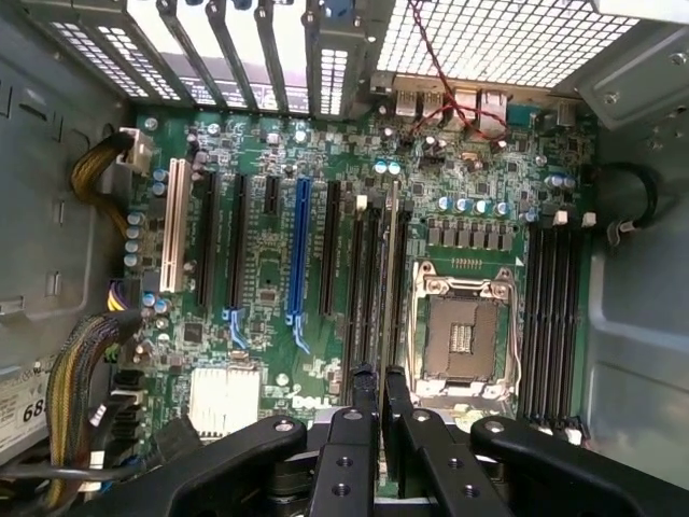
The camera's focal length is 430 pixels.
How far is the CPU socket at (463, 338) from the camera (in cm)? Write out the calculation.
True span ≈ 7.9 cm
Edge pixels: (461, 392), (466, 278)
Span in pixels = √((466 - 461)² + (392 - 278)²) = 114 px
Depth = focal length × true span / span in pixels = 430 × 7.9 / 114 = 29.8 cm
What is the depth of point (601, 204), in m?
0.294
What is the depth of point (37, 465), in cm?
19.8
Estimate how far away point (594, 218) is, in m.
0.282
